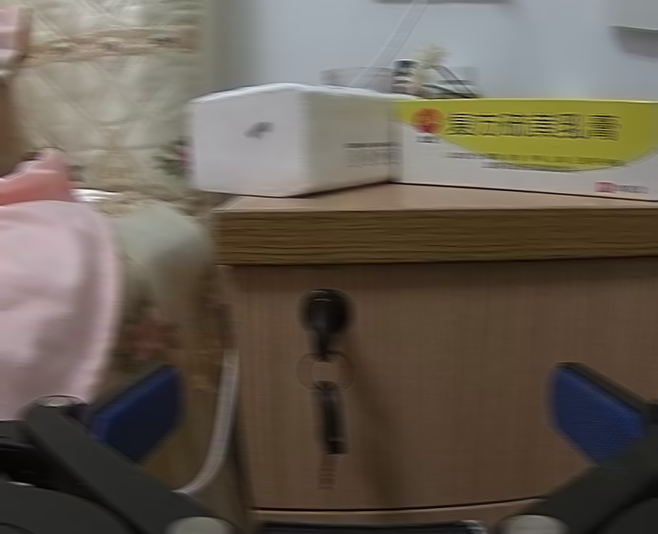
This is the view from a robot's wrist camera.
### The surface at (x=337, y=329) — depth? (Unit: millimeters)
about 266 mm

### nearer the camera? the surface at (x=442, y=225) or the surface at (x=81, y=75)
the surface at (x=442, y=225)

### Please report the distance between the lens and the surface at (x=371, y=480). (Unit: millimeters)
about 290 mm

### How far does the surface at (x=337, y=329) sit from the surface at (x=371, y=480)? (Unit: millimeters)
about 91 mm

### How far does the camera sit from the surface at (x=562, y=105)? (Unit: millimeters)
about 274 mm

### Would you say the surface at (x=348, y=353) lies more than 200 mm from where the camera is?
yep

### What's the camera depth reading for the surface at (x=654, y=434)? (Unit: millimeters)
about 80 mm

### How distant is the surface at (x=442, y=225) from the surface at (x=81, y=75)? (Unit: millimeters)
about 463 mm

